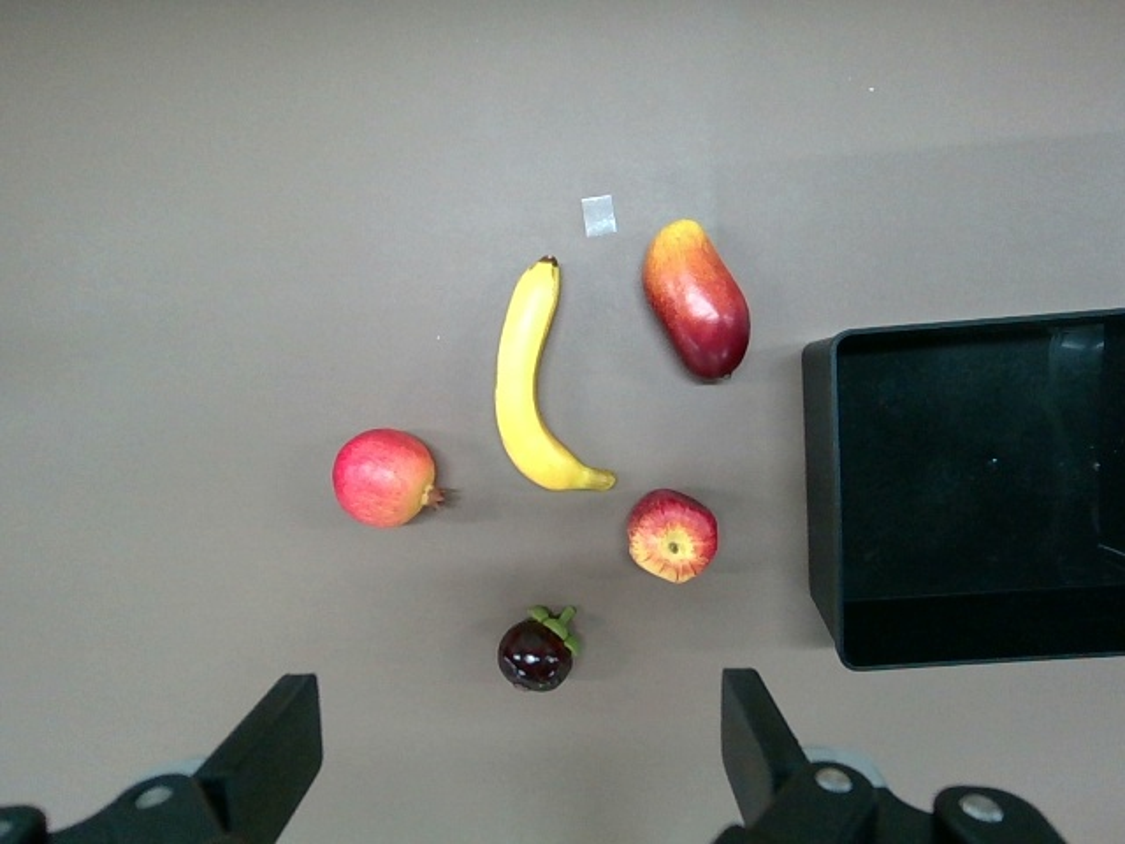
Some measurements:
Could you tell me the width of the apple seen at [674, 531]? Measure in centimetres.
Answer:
The apple seen at [674, 531] has a width of 7.0 centimetres.
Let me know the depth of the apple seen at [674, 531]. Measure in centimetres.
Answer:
From where the picture was taken, the apple seen at [674, 531] is about 51.0 centimetres away.
